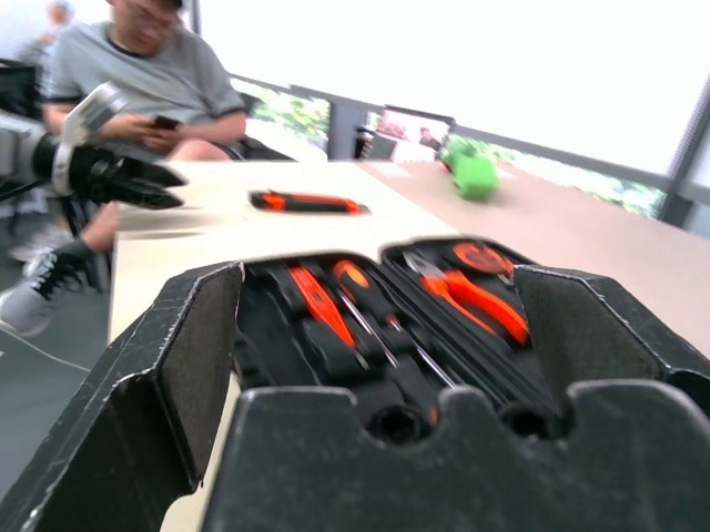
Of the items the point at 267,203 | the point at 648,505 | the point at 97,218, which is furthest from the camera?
the point at 97,218

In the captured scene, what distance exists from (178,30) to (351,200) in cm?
86.8

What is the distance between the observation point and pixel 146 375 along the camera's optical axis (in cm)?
5.8

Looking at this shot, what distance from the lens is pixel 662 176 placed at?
79.8 centimetres

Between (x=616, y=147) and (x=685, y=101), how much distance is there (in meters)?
0.128

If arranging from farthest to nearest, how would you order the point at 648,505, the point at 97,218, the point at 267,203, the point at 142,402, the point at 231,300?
the point at 97,218 → the point at 267,203 → the point at 231,300 → the point at 142,402 → the point at 648,505

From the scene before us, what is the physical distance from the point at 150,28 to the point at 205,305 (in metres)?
1.191

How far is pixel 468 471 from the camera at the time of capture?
0.134 feet

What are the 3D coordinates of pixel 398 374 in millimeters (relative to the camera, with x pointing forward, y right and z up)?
(260, 29, -66)

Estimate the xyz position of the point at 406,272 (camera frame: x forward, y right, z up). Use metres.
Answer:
(0.371, 0.048, -0.008)

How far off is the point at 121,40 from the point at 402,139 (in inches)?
28.72

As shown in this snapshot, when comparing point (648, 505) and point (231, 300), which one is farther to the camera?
point (231, 300)

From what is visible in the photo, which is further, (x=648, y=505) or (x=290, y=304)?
(x=290, y=304)

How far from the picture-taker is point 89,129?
1.468 ft

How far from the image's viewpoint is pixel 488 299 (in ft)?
1.090

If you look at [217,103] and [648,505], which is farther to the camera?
[217,103]

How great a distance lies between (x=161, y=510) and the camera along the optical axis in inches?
2.50

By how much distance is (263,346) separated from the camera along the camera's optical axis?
285mm

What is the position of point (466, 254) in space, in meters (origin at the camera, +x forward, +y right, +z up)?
(0.415, 0.111, 0.008)

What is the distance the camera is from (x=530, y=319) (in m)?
0.095

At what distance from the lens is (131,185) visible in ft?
1.502

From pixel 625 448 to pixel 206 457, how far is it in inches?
2.39

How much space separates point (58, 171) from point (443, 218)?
1.461 ft
